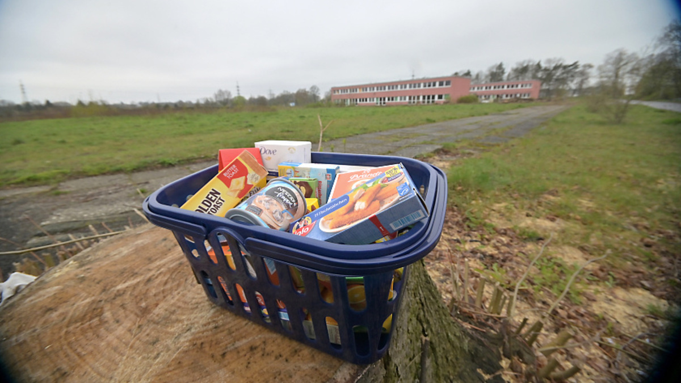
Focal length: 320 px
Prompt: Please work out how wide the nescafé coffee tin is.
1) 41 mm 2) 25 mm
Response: 1

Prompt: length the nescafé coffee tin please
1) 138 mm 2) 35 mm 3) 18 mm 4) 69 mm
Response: 4

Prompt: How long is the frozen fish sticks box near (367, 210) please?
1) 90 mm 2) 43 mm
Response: 1

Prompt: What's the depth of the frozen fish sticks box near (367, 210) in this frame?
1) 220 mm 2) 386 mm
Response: 1

